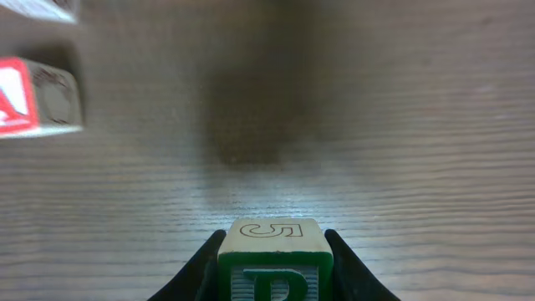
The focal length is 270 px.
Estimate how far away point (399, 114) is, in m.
0.149
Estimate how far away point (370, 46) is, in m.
0.145
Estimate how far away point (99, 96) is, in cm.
14.3
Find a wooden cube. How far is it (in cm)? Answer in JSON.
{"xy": [276, 253], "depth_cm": 6.9}
